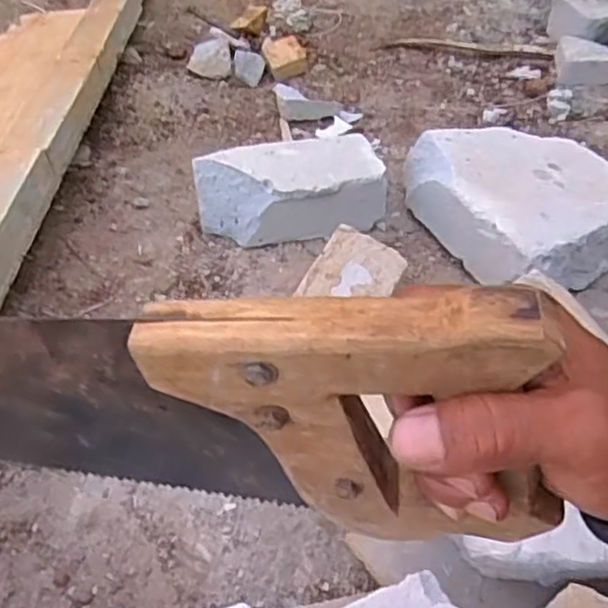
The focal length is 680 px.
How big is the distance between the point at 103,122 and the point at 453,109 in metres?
0.498

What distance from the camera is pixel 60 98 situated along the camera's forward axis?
0.750 meters

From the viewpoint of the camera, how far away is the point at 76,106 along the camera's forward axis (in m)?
0.750

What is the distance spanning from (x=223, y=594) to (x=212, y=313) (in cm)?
33.8

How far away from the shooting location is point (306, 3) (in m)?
1.141

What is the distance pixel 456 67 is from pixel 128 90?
499 mm

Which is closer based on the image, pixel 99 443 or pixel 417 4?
pixel 99 443

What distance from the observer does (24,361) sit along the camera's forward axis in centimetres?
25.5

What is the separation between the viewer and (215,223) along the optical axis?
2.425 ft

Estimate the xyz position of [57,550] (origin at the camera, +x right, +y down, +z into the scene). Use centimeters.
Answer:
(-18.0, 17.9, 51.0)

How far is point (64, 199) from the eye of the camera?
0.798 m

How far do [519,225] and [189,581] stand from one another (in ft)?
1.378

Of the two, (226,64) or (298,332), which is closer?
(298,332)

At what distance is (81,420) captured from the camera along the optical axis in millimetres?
280

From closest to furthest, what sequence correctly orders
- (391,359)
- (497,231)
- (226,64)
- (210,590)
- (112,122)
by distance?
(391,359), (210,590), (497,231), (112,122), (226,64)

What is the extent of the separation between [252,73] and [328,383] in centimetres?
88.0

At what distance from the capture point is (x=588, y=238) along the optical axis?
0.648m

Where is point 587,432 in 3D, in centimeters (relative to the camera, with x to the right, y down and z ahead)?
(8.6, 3.9, 20.8)

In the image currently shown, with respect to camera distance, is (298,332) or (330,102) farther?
(330,102)

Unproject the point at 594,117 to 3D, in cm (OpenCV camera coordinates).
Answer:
(41.3, -26.5, 94.6)

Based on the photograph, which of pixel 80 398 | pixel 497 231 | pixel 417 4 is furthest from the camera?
pixel 417 4

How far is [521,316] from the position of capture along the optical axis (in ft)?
0.695

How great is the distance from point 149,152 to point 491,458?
30.23 inches
